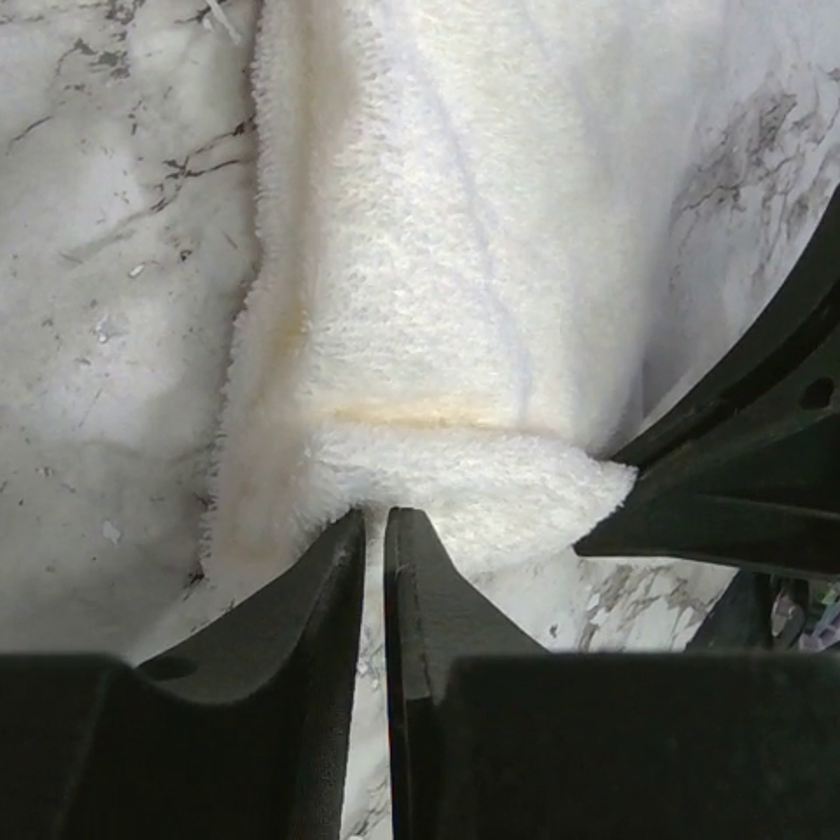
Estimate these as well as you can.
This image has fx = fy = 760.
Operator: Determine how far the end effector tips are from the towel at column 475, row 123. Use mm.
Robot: 93
